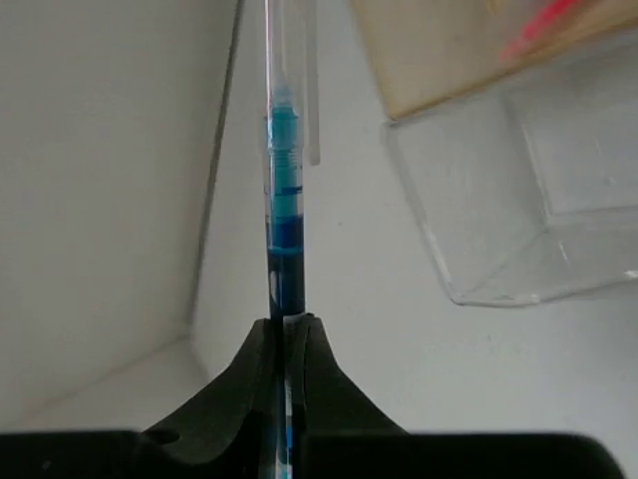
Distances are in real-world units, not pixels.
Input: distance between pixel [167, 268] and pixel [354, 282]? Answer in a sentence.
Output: Measured point to point, pixel [167, 268] and pixel [354, 282] are 16 in apart.
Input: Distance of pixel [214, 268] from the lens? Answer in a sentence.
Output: In this image, the depth of pixel [214, 268] is roughly 28 in.
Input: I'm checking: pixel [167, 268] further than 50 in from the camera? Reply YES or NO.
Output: NO
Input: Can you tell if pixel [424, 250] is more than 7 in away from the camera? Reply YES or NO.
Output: YES
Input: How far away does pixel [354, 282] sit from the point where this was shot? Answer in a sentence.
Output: Relative to the camera, pixel [354, 282] sits at a depth of 17 in.
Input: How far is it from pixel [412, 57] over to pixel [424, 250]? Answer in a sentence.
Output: The segment joining pixel [412, 57] and pixel [424, 250] has a length of 6 in.
